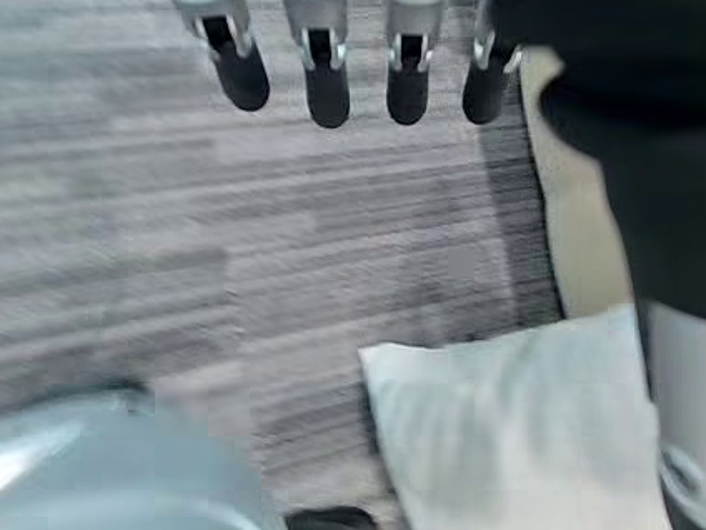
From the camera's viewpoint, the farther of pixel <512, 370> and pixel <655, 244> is pixel <512, 370>.
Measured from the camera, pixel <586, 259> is sixty-two centimetres away.
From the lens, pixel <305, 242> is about sixty-eight centimetres away.
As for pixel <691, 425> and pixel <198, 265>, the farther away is pixel <198, 265>.
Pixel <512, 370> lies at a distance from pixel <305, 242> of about thirty-one centimetres.
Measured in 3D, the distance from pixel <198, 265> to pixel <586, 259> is forty-seven centimetres.
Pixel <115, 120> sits sixty-five centimetres from the camera.
